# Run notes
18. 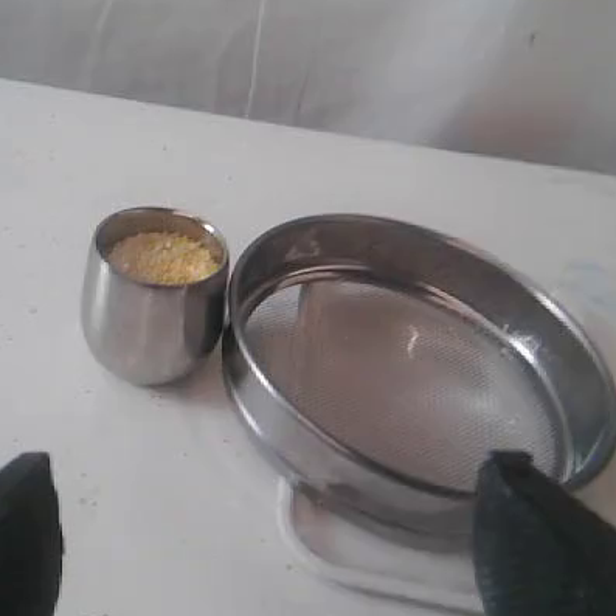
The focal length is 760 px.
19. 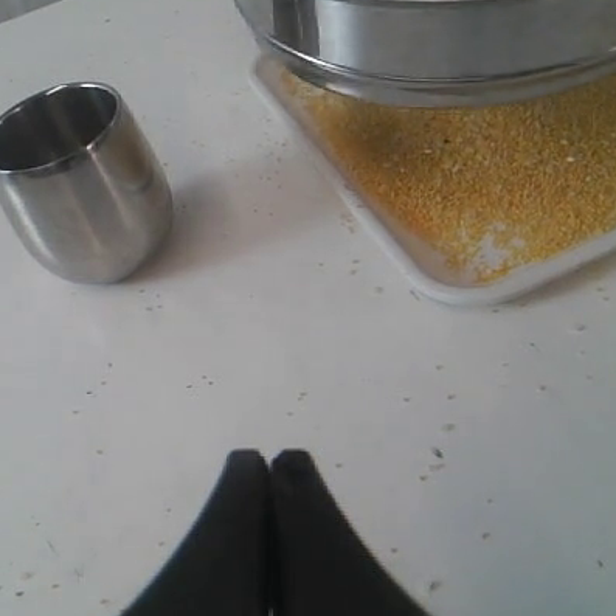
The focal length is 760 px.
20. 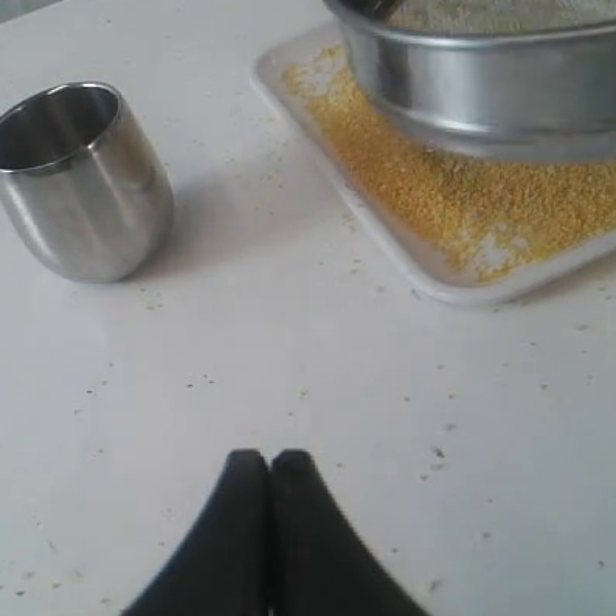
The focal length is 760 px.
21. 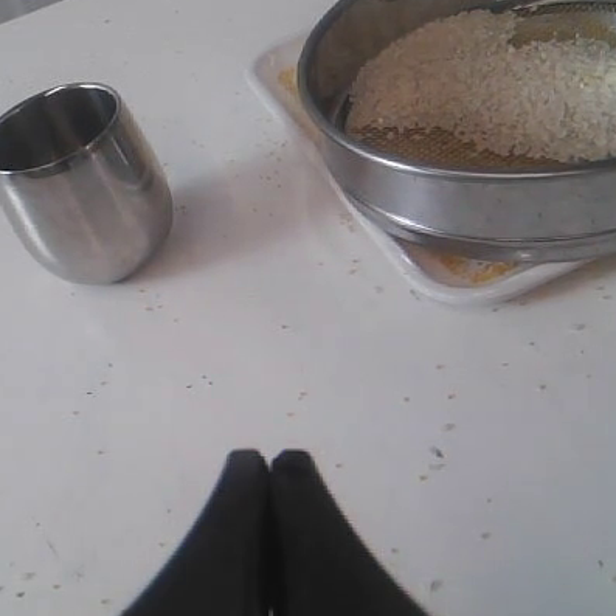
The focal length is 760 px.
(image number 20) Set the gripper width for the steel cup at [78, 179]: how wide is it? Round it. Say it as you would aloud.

seven centimetres

